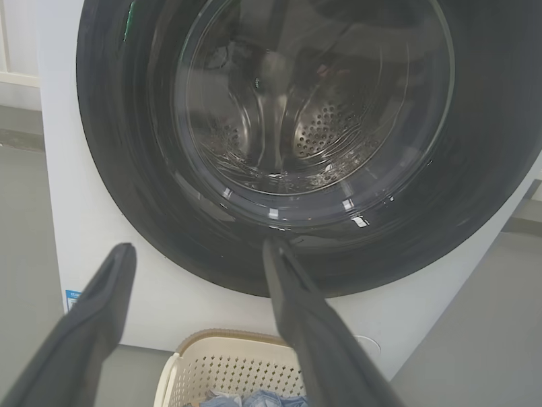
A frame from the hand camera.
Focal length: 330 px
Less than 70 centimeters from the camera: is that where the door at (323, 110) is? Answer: Yes.
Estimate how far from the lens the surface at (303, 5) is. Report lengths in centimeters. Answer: About 32.6 centimeters.
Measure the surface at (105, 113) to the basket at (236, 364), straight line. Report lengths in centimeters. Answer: About 39.1 centimeters.
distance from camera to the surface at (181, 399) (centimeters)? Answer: About 43.6 centimeters.
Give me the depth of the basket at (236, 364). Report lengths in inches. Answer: About 19.3 inches.
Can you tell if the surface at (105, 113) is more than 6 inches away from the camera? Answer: Yes.
